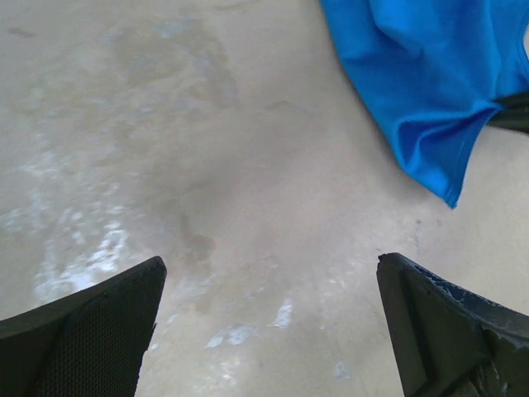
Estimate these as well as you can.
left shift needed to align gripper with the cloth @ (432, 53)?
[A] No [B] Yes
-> [A] No
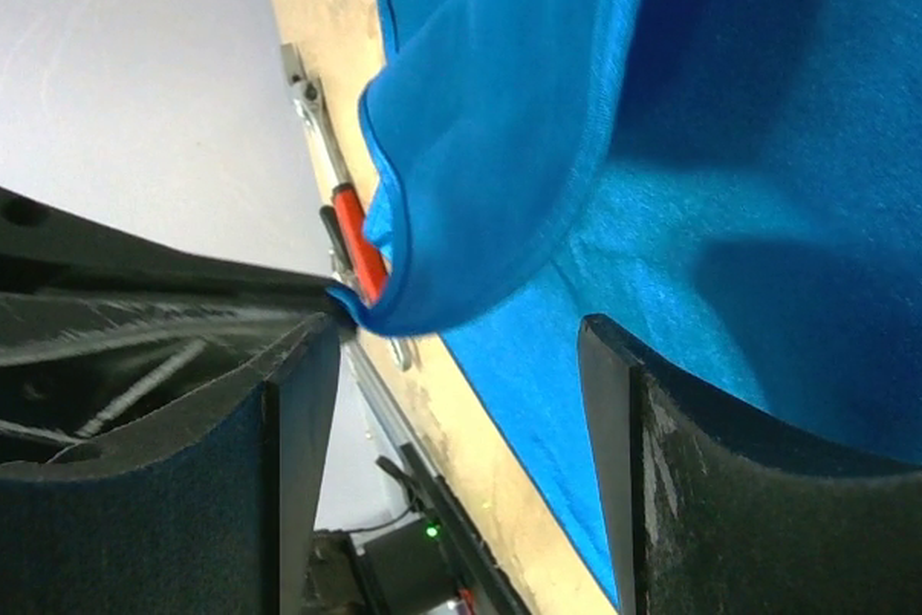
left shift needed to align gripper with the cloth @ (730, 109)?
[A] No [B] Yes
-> [A] No
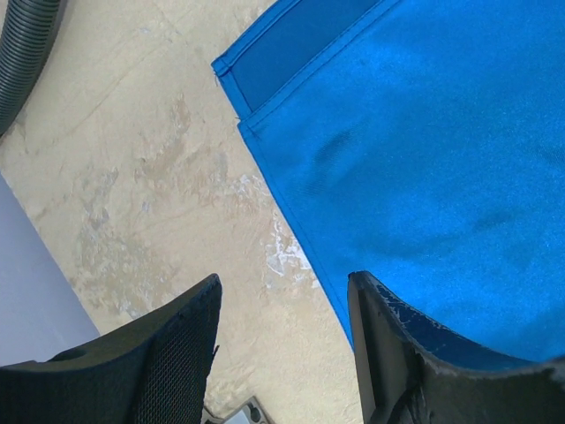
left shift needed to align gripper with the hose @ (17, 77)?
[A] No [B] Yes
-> [B] Yes
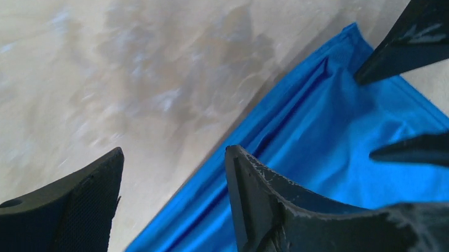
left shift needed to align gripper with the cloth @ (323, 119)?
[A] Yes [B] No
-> [B] No
